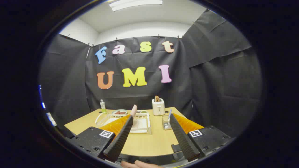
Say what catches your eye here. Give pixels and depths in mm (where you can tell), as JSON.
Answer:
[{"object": "wooden table", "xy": [149, 142]}, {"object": "small clear basket", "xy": [165, 123]}, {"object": "pinkish plate", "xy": [134, 110]}, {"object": "spoon", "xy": [169, 113]}, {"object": "white toaster", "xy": [158, 106], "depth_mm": 713}, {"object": "clear bottle", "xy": [103, 106]}]

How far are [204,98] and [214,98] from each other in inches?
6.91

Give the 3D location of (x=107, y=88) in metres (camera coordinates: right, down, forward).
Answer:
(-0.664, 0.039, 1.004)

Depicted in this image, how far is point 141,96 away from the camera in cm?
106.2

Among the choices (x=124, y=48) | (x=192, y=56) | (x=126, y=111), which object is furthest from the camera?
(x=124, y=48)

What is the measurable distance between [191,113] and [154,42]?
5.120ft

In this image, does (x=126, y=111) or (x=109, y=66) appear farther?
(x=109, y=66)

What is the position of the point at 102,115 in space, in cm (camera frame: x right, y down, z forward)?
(-56.0, 39.1, 65.9)

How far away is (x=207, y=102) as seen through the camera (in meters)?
0.74

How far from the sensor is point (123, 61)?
3.436 ft

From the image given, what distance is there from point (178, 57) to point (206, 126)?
1292mm

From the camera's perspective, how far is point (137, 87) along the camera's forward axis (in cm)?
106.3

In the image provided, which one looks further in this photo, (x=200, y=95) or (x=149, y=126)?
(x=200, y=95)

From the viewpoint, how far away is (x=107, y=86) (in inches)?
39.54

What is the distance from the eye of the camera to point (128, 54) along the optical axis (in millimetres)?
1057

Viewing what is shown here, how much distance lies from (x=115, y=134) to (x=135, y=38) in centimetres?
148.4

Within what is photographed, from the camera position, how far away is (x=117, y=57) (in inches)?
40.70

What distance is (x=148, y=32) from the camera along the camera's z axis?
3.784 feet
